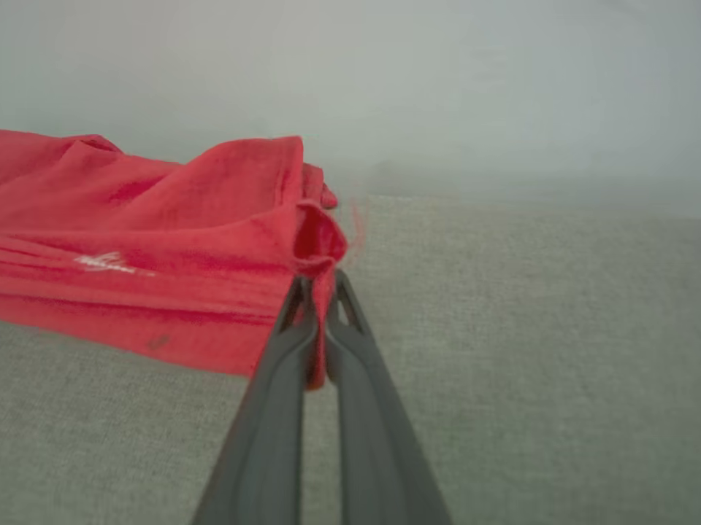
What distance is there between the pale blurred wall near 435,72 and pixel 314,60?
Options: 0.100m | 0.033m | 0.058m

0.100m

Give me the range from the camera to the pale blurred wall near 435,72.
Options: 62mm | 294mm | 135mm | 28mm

294mm

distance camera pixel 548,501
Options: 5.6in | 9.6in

5.6in

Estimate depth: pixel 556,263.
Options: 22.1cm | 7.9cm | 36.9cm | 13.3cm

22.1cm

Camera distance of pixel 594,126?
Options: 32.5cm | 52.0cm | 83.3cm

32.5cm

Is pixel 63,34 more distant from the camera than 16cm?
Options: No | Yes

Yes

